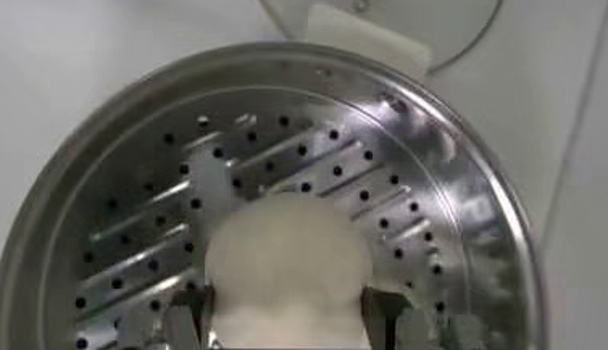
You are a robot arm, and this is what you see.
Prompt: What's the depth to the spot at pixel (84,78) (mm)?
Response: 469 mm.

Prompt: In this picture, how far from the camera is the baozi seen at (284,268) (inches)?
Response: 9.2 in.

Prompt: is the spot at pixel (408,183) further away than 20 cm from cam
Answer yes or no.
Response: Yes.

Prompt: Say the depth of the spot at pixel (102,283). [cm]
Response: 31.7 cm.

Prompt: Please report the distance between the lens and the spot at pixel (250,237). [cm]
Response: 23.8 cm.

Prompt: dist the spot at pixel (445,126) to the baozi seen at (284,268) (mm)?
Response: 130 mm.

